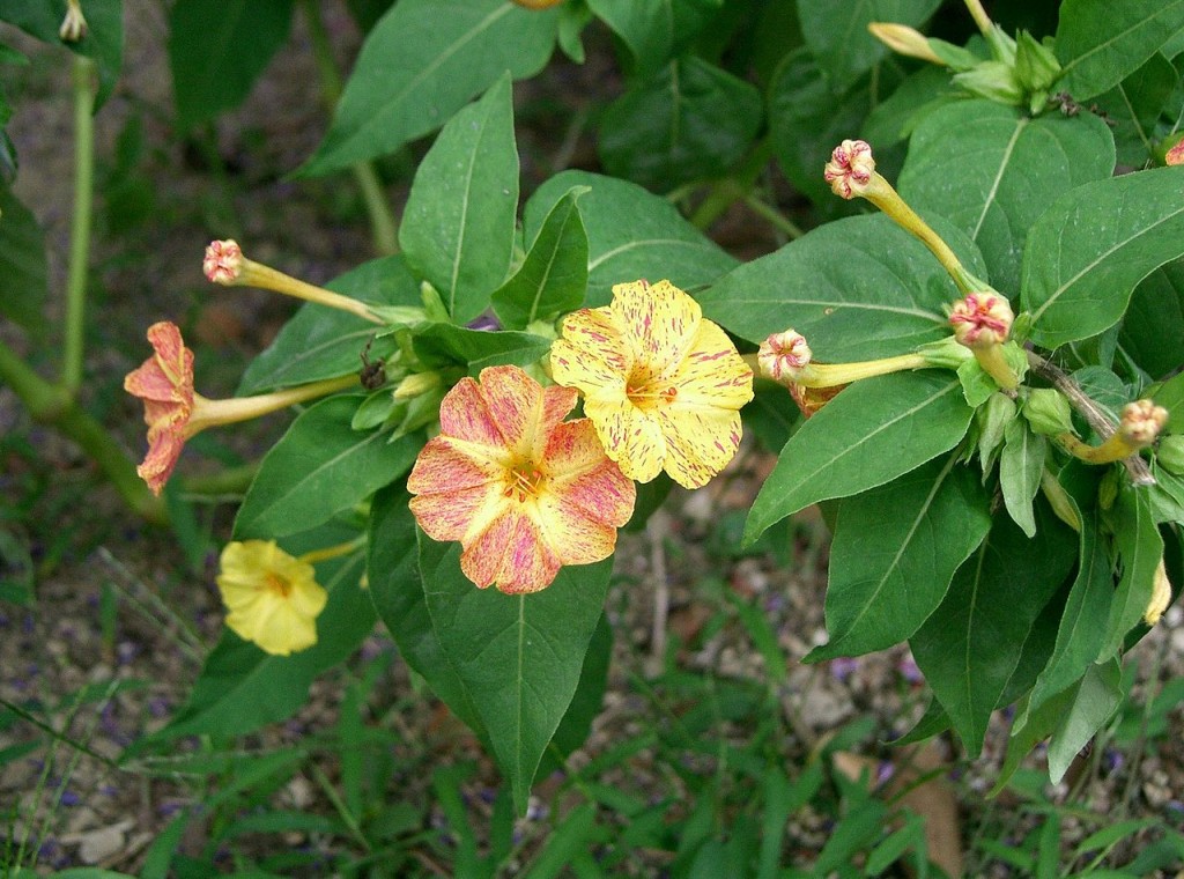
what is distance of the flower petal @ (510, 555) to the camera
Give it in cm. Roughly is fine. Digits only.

22

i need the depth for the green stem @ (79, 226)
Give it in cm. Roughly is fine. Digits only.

35

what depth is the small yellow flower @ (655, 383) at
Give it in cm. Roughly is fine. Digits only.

22

